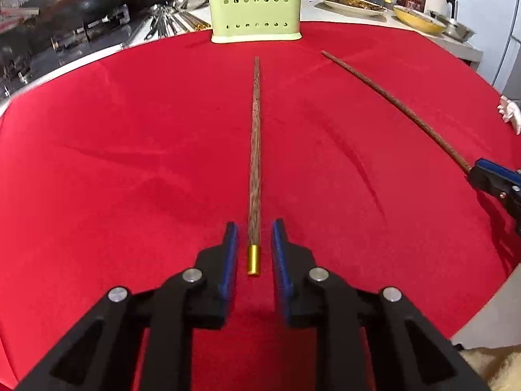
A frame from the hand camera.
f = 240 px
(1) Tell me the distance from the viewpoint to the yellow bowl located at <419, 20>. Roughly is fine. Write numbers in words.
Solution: Four hundred fifty-four millimetres
